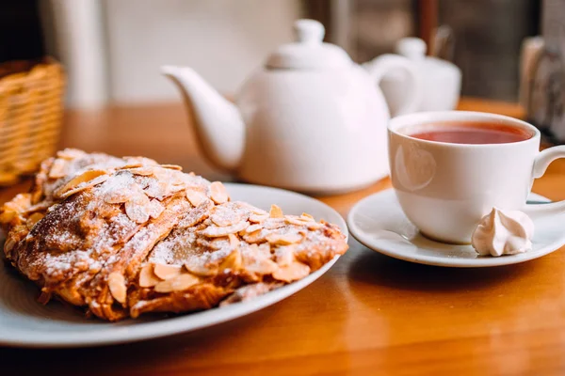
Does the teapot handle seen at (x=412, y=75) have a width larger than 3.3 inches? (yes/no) no
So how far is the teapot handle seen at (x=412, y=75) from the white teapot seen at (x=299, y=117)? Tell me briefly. roughly 4.8 inches
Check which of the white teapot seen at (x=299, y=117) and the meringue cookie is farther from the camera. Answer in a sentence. My answer is the white teapot.
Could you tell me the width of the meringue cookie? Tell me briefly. 1.5 inches wide.
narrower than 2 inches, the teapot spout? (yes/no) yes
